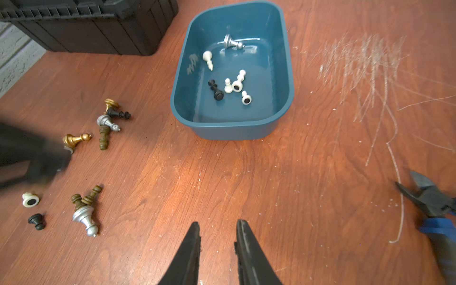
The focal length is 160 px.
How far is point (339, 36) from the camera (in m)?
0.307
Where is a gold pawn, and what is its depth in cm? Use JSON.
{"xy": [87, 200], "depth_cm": 24.3}
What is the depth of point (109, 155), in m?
0.283
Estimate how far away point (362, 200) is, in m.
0.194
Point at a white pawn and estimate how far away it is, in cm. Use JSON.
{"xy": [208, 54], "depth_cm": 32.5}
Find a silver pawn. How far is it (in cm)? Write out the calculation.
Pixel: (103, 121)
Endpoints: (97, 118), (118, 125)
Span in pixels = √((118 - 97)² + (125 - 118)²) = 22 px
Real span ≈ 3.9 cm
Depth = focal length × real span / span in pixels = 160 × 3.9 / 22 = 28.4 cm
